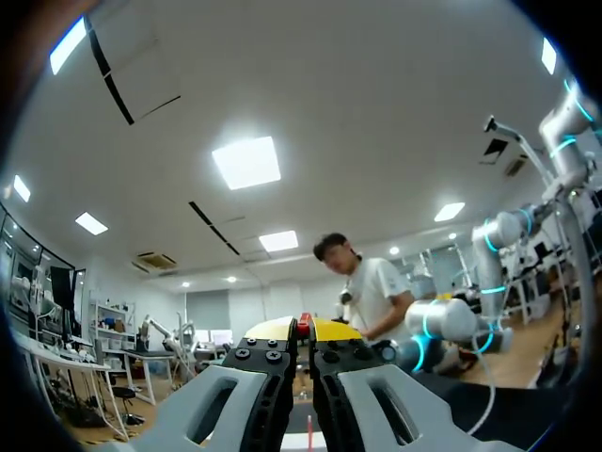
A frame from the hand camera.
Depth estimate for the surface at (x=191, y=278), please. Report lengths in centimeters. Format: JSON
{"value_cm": 399.4}

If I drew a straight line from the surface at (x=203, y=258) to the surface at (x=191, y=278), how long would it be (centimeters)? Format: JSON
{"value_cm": 99.5}

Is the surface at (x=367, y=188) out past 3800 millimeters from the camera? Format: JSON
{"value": false}

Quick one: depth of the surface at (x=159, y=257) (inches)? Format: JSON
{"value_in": 122.7}

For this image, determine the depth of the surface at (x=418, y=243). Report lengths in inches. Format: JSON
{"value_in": 179.6}

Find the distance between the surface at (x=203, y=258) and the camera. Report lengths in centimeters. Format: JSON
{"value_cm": 349.8}

